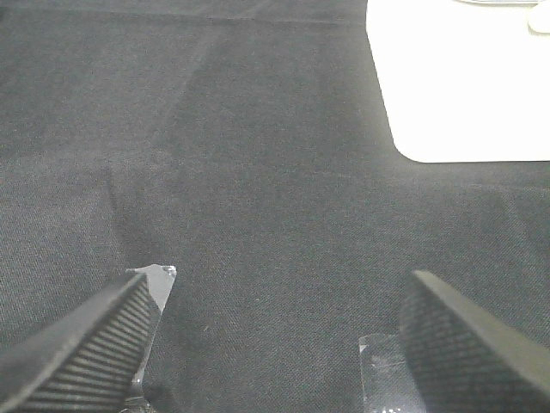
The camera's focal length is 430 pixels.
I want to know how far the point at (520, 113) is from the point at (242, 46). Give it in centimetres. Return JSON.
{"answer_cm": 37.4}
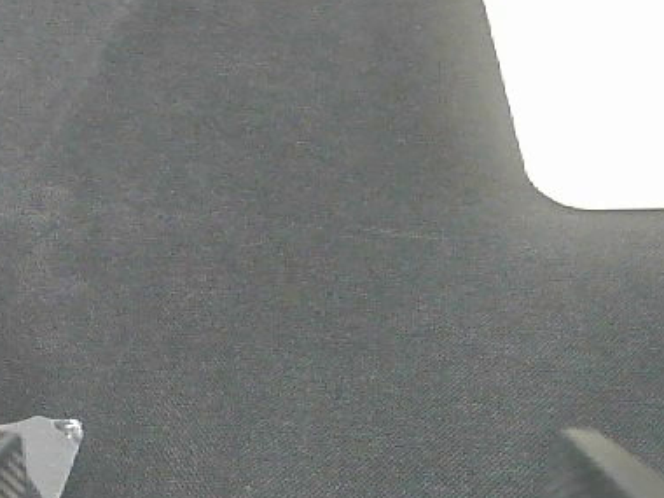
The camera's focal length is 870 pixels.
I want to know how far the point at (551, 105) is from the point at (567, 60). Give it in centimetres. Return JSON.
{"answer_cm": 4.5}
